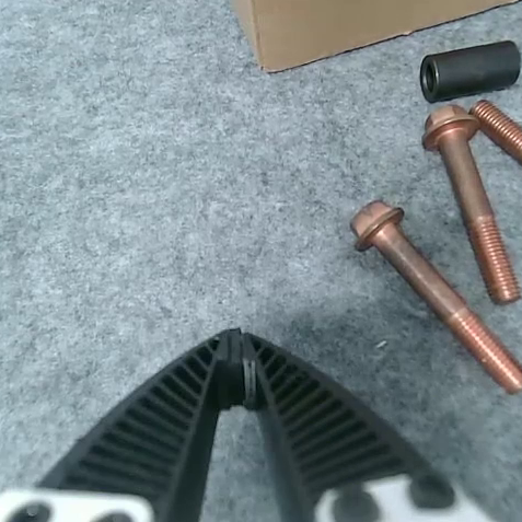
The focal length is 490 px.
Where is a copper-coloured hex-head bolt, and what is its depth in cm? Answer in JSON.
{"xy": [377, 221], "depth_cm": 16.6}
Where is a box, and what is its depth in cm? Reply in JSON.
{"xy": [291, 32], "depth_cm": 19.4}
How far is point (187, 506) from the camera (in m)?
0.09
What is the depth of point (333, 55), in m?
0.22
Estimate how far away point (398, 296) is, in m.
0.17
